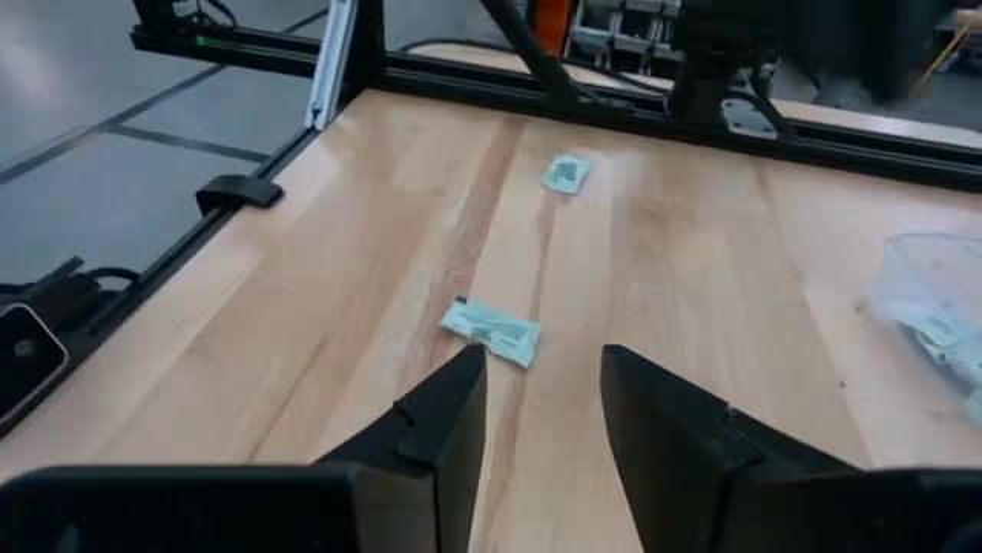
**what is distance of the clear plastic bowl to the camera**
38.0 centimetres

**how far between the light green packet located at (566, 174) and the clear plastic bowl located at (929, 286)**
29.7 centimetres

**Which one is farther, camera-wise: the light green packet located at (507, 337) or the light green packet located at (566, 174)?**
the light green packet located at (566, 174)

